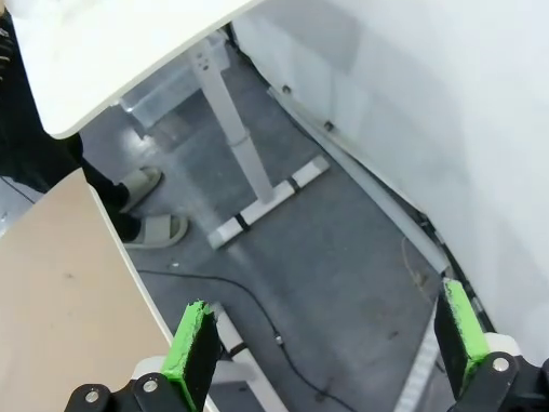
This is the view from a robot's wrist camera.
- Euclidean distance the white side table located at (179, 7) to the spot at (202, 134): 4.2ft.
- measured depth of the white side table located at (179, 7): 2.0ft.
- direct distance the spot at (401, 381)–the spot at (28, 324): 4.0ft.
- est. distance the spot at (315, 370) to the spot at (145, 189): 3.5ft.
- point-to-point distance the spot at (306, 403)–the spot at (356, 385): 0.6ft.
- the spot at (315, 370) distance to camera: 4.3ft.
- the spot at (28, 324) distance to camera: 1.3ft.
